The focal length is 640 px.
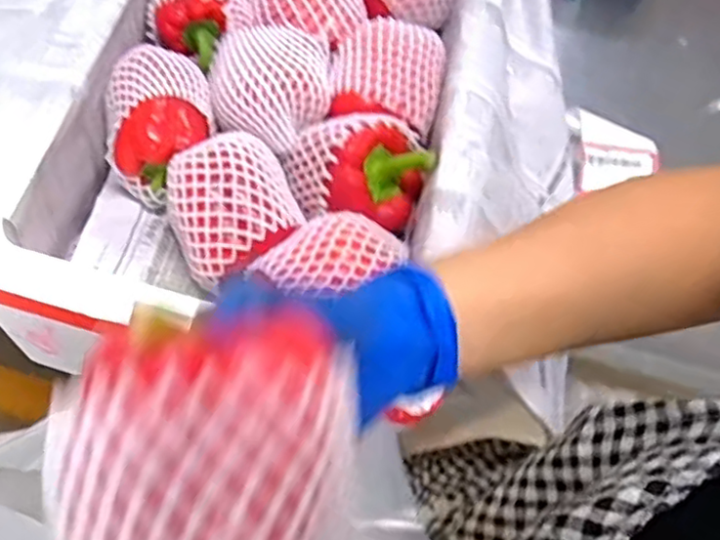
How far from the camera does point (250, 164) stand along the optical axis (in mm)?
422

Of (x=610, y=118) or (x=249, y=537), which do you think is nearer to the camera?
(x=249, y=537)

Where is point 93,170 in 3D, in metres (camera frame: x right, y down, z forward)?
(-0.208, -0.078, 0.471)

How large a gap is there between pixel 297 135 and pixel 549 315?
0.216 metres

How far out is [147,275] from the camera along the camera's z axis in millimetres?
445

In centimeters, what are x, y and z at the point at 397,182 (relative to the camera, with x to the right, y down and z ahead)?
(2.3, -6.2, 46.6)

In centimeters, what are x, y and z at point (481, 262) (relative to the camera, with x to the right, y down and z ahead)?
(5.5, -0.4, 33.1)

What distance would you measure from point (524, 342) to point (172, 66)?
12.32 inches

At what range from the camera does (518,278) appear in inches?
12.94

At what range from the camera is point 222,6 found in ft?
1.571

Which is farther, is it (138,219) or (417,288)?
(138,219)

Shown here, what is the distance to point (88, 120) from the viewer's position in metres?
0.448

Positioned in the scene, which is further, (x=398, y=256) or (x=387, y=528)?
(x=398, y=256)

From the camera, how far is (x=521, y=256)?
0.329 m

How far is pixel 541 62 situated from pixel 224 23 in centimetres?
24.6

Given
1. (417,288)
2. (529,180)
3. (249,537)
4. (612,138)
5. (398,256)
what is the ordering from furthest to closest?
(612,138), (529,180), (398,256), (417,288), (249,537)

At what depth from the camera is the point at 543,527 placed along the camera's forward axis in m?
0.255

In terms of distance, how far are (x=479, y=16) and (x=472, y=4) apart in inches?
0.50

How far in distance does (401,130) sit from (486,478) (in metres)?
0.267

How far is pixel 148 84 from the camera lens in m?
0.439

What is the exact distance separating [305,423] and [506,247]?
17.5cm

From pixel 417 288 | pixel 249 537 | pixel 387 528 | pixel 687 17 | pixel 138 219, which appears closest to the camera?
pixel 249 537

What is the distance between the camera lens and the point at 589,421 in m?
0.315
